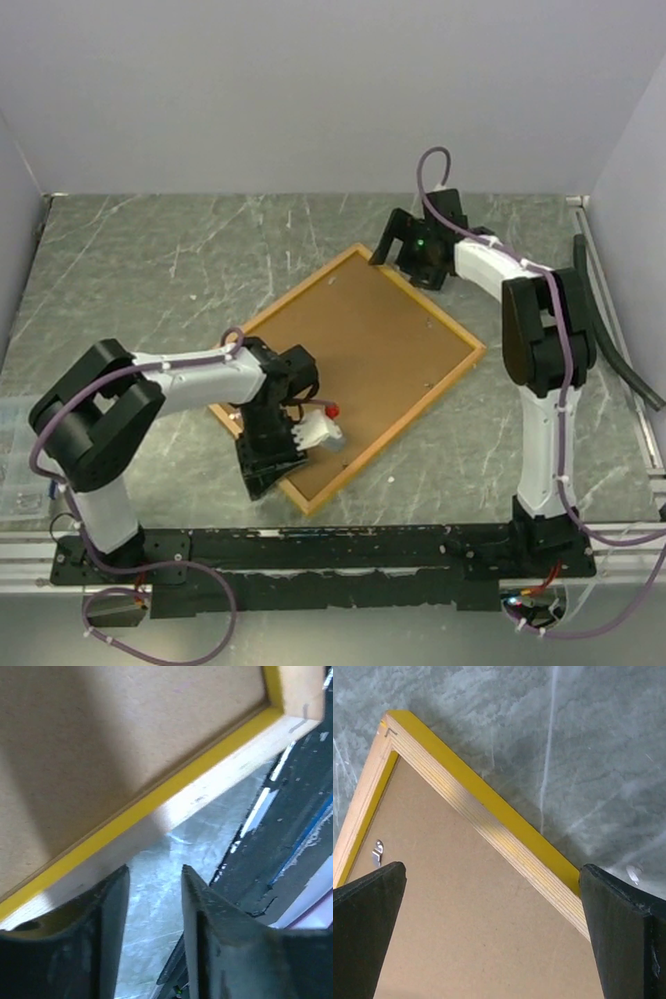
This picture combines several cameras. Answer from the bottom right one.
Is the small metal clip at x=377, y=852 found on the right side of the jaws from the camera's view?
no

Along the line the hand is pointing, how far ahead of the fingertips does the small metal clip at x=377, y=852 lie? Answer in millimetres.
~55 mm

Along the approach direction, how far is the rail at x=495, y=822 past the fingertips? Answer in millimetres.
~23 mm

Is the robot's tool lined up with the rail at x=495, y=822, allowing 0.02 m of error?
yes

